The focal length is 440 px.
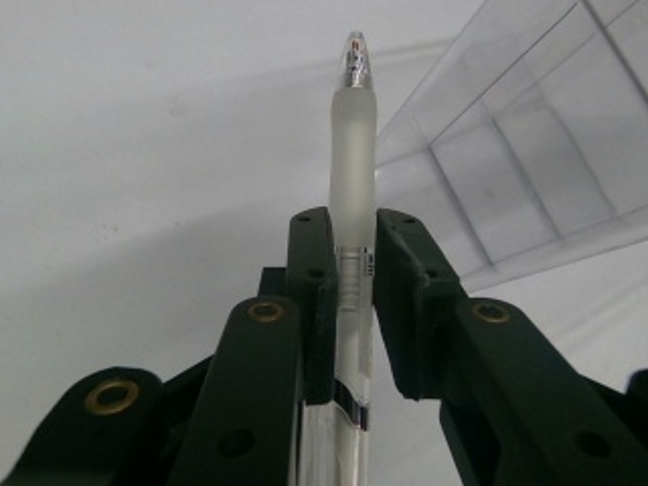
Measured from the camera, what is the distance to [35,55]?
14.7cm

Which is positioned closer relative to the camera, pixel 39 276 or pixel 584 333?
pixel 39 276

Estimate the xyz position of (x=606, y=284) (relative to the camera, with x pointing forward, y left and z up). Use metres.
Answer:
(0.197, -0.127, -0.019)

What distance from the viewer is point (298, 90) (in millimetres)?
176

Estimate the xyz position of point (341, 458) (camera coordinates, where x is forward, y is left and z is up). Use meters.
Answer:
(0.085, -0.003, -0.042)

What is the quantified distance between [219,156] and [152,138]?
0.023m

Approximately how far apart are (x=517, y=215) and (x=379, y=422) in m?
0.108

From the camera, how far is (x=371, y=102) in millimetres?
104

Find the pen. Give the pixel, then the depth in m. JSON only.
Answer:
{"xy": [353, 221], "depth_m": 0.096}

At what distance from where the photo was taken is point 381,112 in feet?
0.610

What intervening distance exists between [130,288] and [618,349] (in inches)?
7.71

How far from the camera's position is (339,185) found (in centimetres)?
9.8

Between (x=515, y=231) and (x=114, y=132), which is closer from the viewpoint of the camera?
(x=114, y=132)

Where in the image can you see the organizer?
(561,132)

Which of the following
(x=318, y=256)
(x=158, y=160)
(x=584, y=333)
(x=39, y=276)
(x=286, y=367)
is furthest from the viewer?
(x=584, y=333)

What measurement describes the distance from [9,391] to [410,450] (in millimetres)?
121

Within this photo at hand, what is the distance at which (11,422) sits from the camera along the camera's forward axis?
4.54 inches

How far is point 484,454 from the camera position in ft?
0.218

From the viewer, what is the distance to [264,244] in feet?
0.500
